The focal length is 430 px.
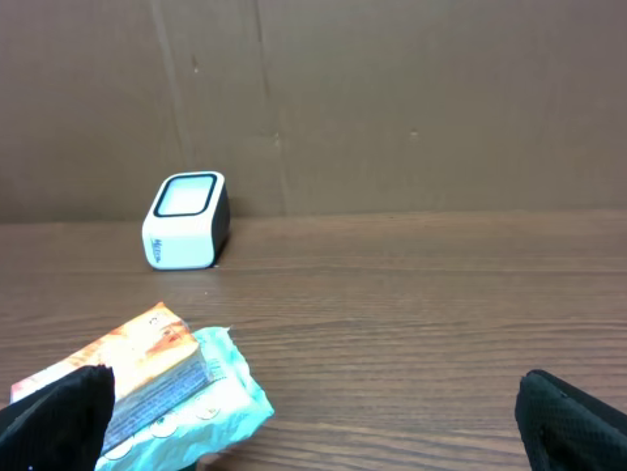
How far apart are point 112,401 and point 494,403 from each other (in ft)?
0.94

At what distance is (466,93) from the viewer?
0.53 meters

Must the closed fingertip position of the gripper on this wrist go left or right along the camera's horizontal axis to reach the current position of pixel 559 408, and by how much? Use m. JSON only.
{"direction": "right", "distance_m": 0.046}

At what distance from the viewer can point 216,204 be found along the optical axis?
1.754 ft

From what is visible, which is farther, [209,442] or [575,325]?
[575,325]

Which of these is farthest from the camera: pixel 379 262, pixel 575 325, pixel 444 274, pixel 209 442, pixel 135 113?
pixel 135 113

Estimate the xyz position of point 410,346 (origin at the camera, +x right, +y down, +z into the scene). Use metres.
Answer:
(0.085, 0.096, 0.369)

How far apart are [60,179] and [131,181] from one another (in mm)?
131

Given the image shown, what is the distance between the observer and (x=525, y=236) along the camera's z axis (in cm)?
52.1

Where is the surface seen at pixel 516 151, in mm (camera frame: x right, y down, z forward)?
(268, -111, 553)

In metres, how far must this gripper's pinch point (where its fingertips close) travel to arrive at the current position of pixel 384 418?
0.24

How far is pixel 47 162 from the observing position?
692 mm

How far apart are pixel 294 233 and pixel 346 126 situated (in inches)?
6.45

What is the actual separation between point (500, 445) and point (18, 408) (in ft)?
0.94

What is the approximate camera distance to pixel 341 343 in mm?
380

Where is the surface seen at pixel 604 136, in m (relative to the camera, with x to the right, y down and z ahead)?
(0.366, -0.124, 0.526)

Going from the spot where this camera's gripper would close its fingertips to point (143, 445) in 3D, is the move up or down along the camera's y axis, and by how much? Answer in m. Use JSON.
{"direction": "down", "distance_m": 0.058}

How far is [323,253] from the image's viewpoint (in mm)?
536

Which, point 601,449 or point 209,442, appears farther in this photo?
point 209,442

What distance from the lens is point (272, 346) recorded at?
1.273 feet

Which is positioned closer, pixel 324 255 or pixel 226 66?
pixel 324 255

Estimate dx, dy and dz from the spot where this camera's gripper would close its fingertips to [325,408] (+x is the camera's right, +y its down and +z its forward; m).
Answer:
(0.009, 0.095, 0.222)

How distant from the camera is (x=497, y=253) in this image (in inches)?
19.39

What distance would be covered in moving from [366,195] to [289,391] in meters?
0.35

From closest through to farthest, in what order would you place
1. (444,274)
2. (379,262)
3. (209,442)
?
(209,442) < (444,274) < (379,262)

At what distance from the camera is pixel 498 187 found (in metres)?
0.58

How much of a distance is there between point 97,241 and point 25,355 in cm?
25.5
